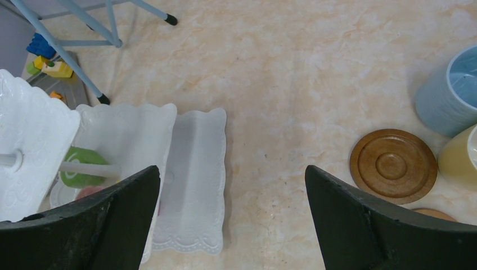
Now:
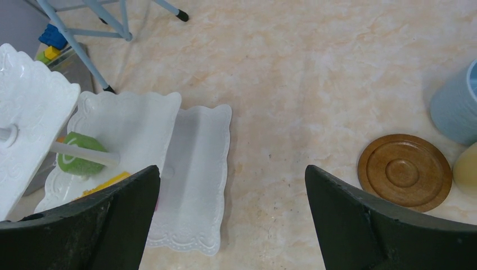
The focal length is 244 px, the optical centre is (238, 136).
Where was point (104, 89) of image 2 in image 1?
[99, 98]
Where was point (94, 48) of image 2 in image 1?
[84, 56]
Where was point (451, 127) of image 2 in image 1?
[435, 121]
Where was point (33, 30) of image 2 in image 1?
[19, 39]
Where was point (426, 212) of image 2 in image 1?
[415, 203]
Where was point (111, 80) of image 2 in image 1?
[104, 87]
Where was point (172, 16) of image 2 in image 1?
[161, 20]
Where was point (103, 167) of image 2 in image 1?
[105, 179]
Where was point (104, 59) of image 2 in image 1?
[95, 67]
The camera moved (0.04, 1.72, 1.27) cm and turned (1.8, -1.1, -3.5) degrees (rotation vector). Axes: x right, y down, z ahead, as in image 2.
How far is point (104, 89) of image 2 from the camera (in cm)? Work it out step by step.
In image 1: (99, 98)
Lens distortion: small
With the camera's turn undone = (99, 98) rotated by (-1.8, 1.1, 3.5) degrees = (108, 98)
Parallax in y = 98 - 89 = 9 px, too small to triangulate
Depth ≈ 53.3 cm
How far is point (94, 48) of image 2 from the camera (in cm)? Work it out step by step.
In image 1: (84, 56)
Lens distortion: small
With the camera's turn undone = (84, 56) rotated by (-1.8, 1.1, 3.5) degrees = (97, 56)
Parallax in y = 56 - 48 = 8 px, too small to triangulate
Depth ≈ 63.2 cm
